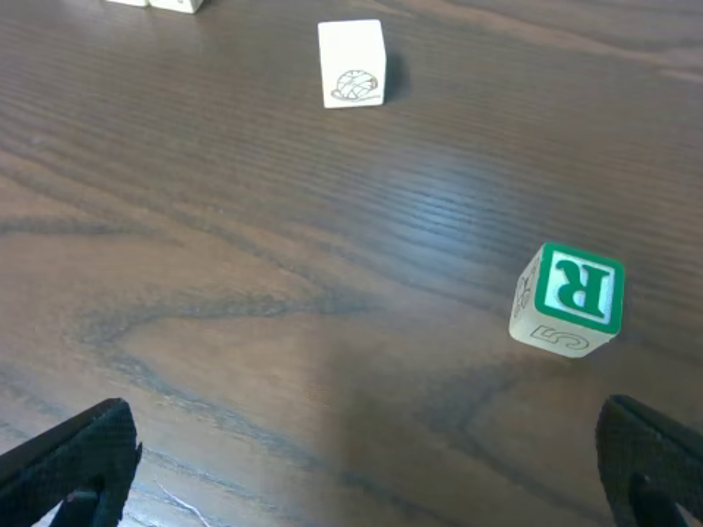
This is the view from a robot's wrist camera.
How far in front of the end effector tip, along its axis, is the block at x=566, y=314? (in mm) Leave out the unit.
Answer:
70
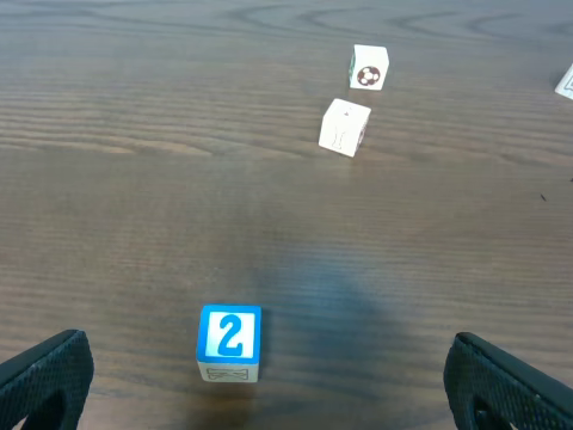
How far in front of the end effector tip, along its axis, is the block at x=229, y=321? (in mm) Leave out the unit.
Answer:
77
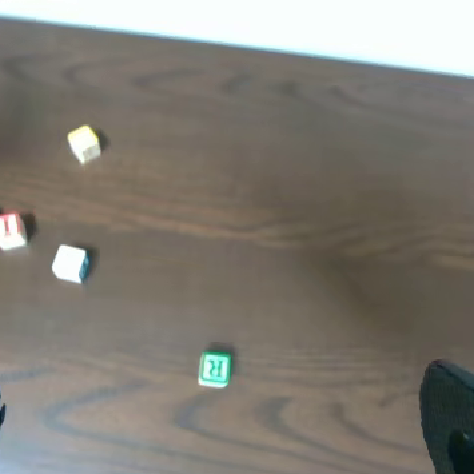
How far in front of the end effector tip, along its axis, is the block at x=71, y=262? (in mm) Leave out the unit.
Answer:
363
